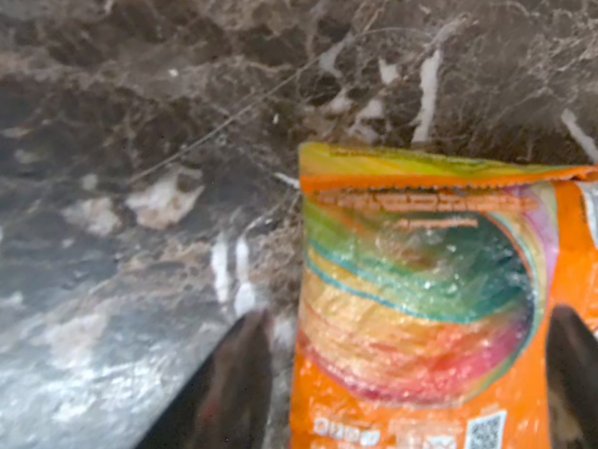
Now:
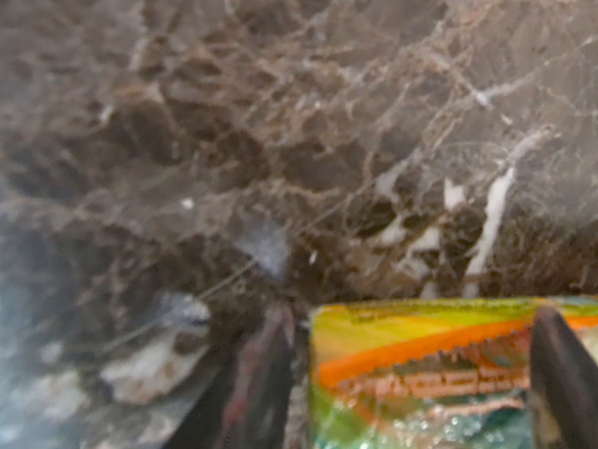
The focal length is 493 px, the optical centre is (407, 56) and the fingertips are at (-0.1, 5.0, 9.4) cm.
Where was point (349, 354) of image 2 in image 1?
[330, 175]
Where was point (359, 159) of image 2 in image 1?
[302, 41]
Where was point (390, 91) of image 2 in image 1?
out of view
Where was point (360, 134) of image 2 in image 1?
[299, 20]
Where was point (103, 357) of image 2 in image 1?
[126, 188]
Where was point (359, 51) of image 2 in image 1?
out of view
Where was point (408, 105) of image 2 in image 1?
out of view
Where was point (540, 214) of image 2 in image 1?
[473, 91]
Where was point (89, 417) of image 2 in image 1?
[121, 235]
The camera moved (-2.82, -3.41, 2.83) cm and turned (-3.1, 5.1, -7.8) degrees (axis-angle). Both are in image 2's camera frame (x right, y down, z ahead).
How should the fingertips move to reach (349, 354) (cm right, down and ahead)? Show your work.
In image 1: (330, 175)
Lens distortion: small
Without the rotation = (330, 175) rotated by (3.1, -5.1, 7.8) degrees = (272, 135)
Disparity in y = 135 - 354 = -219 px
Pixels from centre = 135 - 56 = 79 px
Depth = (focal length * move down - pixels from centre * move ahead) / disparity = (493 * (-3.41) - 79 * 2.83) / (-219) = (-1681.13 - 223.57) / (-219) = -1904.7 / (-219) = 8.7 cm
Right of the camera ~ -1.0 cm
Down from the camera ~ 4.9 cm
From the fingertips = (right, down, depth) - fingertips = (-1.0, 4.9, 8.7) - (-0.1, 5.0, 9.4) = (-0.9, -0.1, -0.7) cm
Would closing now pinch that exact spot? yes
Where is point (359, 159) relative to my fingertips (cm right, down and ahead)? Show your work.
In image 1: (302, 41)
Lens distortion: small
Without the rotation = (302, 41) rotated by (3.1, -5.1, 7.8) degrees = (260, -4)
Disparity in y = -4 - 159 = -163 px
Pixels from centre = -4 - 56 = -60 px
Depth = (focal length * move down - pixels from centre * move ahead) / disparity = (493 * (-3.41) - (-60) * 2.83) / (-163) = (-1681.13 - (-169.8)) / (-163) = -1511.33 / (-163) = 9.3 cm
Right of the camera = (x - centre x) * depth / focal length = (359 - 407) * 9.3 / 493 = -0.9 cm
Down from the camera = (y - centre y) * depth / focal length = (159 - 56) * 9.3 / 493 = 1.9 cm
From the fingertips = (right, down, depth) - fingertips = (-0.9, 1.9, 9.3) - (-0.1, 5.0, 9.4) = (-0.8, -3.1, -0.1) cm
Would closing now pinch that exact spot? no
